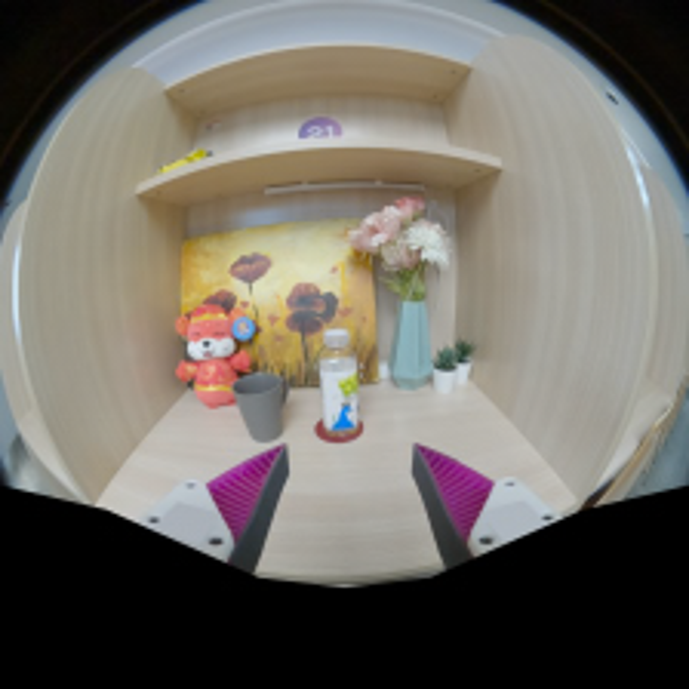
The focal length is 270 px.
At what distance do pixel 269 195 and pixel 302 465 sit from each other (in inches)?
24.93

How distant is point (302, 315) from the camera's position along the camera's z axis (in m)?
0.62

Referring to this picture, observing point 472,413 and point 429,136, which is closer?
point 472,413

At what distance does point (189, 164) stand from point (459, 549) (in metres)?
0.59

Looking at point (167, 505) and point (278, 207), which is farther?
point (278, 207)

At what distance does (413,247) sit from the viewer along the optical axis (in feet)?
1.52

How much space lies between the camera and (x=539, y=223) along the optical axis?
0.32m

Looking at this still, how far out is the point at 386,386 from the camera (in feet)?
2.12

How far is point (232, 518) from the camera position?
79 mm

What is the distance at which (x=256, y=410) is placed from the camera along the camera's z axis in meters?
0.41

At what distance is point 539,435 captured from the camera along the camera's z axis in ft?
1.14

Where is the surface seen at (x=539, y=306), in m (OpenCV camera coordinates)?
(0.324, -0.062, 0.358)

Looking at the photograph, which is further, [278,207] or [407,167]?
[278,207]

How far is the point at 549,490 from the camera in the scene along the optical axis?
0.833ft

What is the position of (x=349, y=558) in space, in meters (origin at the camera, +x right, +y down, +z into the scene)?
(0.004, 0.237, 0.225)

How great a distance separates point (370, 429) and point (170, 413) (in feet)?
1.50

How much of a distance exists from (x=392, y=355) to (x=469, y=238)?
0.35m

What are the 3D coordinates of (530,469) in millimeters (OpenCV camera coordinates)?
(292, 198, 311)

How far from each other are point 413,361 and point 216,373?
0.43 meters

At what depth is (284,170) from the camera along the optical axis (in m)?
0.47

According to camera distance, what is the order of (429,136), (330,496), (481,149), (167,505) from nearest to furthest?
(167,505), (330,496), (481,149), (429,136)

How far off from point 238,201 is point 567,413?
0.85m

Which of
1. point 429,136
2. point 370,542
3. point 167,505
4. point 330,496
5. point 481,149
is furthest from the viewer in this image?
point 429,136
